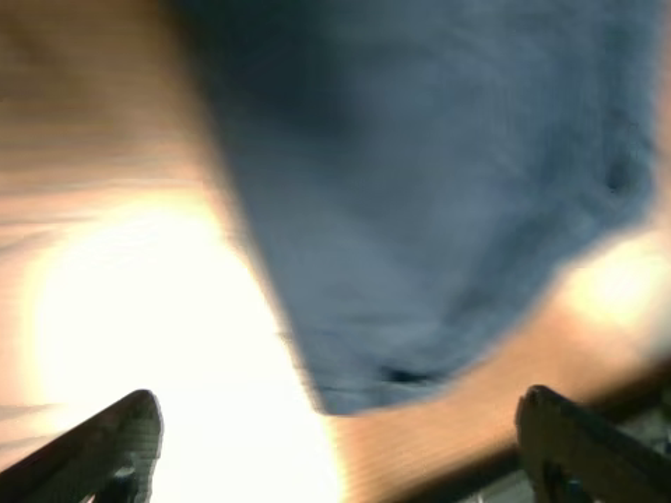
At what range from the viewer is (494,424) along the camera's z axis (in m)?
0.292

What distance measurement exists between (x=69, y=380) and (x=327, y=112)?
15.2 cm

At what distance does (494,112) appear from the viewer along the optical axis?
22.6 cm

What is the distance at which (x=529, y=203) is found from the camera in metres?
0.252

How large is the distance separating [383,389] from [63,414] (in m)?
0.151

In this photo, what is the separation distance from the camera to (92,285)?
175 mm

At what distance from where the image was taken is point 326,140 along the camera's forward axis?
195 millimetres

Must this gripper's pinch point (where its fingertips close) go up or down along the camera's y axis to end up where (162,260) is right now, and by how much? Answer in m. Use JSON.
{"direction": "up", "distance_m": 0.030}

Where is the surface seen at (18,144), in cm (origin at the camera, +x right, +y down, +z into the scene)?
(-10.7, -3.6, 15.3)

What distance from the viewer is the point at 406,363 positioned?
24.8 centimetres

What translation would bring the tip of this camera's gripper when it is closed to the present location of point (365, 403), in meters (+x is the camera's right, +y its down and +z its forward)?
(0.016, 0.048, 0.149)

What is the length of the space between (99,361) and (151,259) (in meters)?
0.047

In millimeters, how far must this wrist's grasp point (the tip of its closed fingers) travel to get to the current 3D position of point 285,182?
119

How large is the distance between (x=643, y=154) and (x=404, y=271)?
179 millimetres

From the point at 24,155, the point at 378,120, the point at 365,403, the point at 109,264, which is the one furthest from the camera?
the point at 365,403

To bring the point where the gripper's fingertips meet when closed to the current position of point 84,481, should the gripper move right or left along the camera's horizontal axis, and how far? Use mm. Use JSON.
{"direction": "left", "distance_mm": 37}

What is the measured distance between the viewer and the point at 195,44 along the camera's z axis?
16.6 cm

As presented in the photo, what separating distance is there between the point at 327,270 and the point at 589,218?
0.566 ft

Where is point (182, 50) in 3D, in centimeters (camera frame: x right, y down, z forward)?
(-5.6, -7.3, 16.5)

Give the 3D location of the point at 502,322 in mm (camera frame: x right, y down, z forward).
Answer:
(100, 42, 269)

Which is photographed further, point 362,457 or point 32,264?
point 362,457

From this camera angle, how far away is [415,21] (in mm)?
197

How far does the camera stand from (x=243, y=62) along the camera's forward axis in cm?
17.4

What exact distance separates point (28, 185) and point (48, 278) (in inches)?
1.37

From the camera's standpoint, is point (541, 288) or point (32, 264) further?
point (541, 288)

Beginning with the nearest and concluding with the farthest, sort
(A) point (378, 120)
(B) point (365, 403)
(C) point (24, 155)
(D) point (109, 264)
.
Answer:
(C) point (24, 155) → (D) point (109, 264) → (A) point (378, 120) → (B) point (365, 403)

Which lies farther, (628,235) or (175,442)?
(628,235)
